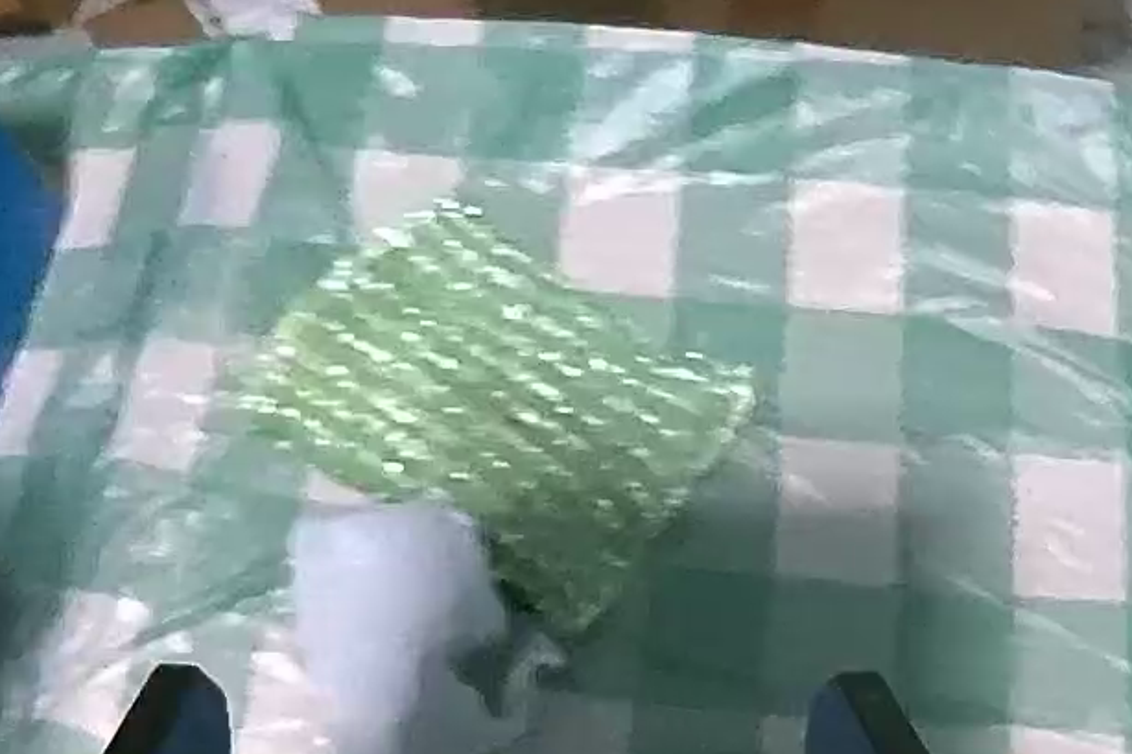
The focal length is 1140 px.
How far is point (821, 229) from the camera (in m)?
0.286
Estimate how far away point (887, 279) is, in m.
0.280
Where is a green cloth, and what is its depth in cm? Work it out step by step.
Pixel: (443, 367)
Edge pixels: (323, 279), (669, 517)
Size in pixels = sqrt((669 - 323)^2 + (517 - 279)^2) = 420 px
Actual size: about 10.5 cm
Depth = focal length * actual size / size in pixels = 1140 * 10.5 / 420 = 28.5 cm
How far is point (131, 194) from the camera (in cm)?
31.8
